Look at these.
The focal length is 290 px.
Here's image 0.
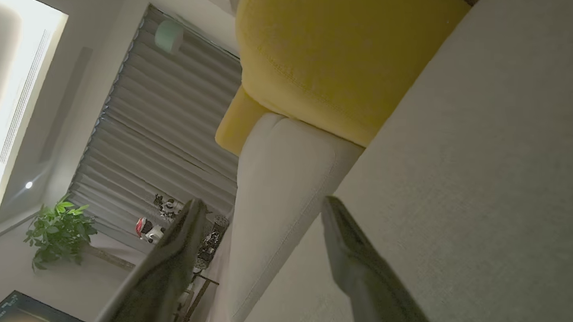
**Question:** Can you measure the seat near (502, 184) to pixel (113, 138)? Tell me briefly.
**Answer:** About 4.22 metres apart.

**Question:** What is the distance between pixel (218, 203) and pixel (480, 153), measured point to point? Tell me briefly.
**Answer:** Around 3.92 metres, point to point.

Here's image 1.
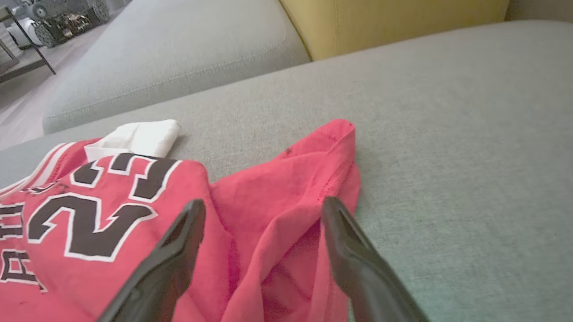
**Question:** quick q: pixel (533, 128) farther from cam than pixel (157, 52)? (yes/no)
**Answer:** No.

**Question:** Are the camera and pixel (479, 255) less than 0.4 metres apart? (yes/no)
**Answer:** Yes.

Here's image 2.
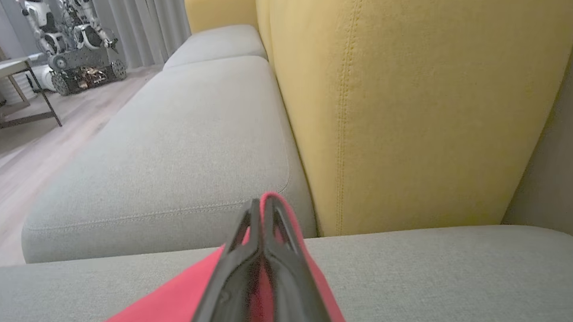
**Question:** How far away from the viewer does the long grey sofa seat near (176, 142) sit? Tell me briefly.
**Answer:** Close to 0.63 metres.

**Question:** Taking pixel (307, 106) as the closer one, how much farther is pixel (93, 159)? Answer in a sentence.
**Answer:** I'd say 0.11 metres.

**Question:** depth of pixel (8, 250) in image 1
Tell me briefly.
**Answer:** About 0.19 metres from the camera.

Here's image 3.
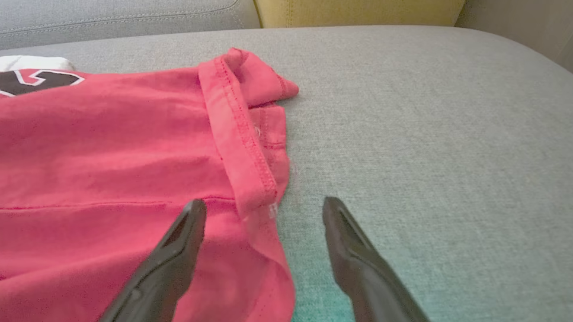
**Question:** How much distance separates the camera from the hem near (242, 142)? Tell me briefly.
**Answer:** Estimated at 0.13 metres.

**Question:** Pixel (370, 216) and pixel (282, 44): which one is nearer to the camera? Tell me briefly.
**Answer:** Pixel (370, 216), it seems.

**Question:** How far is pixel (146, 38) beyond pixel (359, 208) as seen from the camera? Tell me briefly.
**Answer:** Close to 0.14 metres.

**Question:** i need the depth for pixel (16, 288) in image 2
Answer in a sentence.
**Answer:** That's 0.32 metres.

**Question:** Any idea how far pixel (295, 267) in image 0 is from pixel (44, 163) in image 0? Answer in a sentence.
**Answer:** It's about 4.36 metres.

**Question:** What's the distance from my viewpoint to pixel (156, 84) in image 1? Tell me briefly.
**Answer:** Approximately 0.53 metres.

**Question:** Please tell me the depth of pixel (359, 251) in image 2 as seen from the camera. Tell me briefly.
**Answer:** Around 0.34 metres.

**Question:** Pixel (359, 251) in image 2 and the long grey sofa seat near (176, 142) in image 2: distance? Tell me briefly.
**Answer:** Best guess: 0.46 metres.

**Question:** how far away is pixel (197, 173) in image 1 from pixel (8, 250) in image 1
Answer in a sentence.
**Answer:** My estimate is 0.16 metres.

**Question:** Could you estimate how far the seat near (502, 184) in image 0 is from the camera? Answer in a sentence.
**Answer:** It's 0.22 metres away.

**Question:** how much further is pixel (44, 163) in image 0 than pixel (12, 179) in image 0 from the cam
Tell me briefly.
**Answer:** Just about 0.48 metres.

